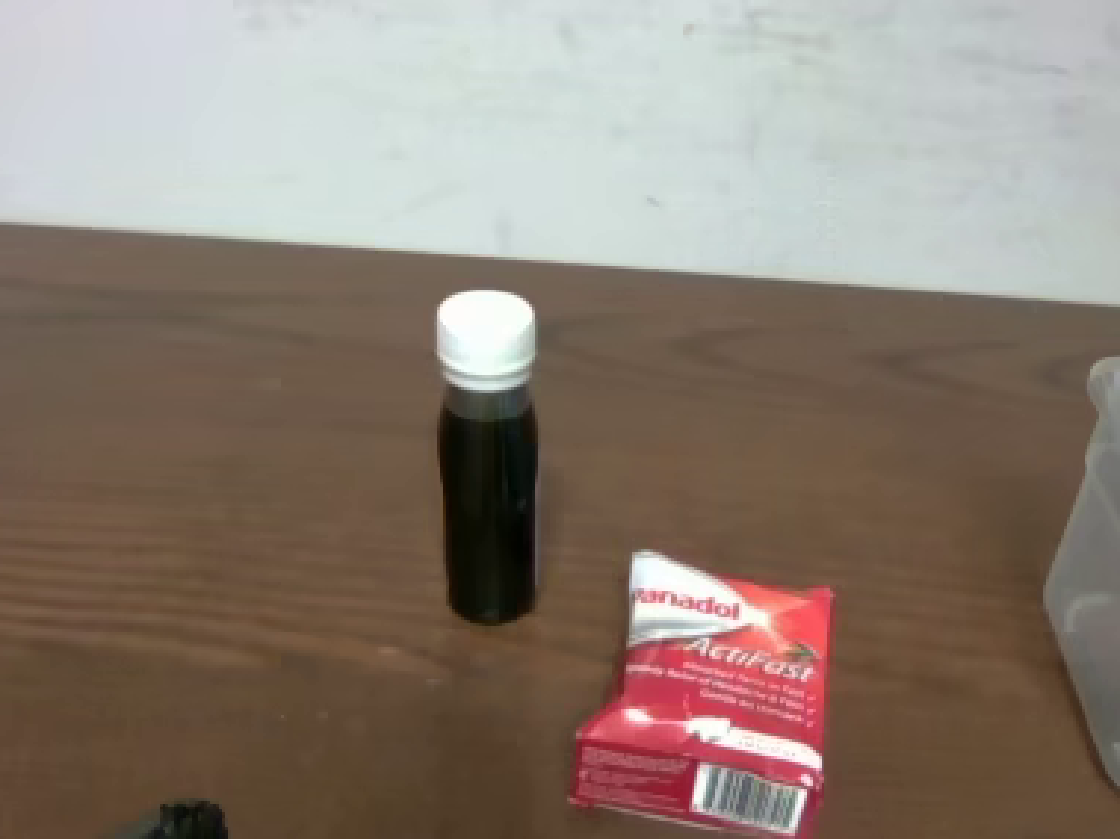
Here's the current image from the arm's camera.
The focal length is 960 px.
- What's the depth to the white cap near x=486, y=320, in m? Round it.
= 0.29
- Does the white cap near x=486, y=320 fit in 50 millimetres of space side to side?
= Yes.
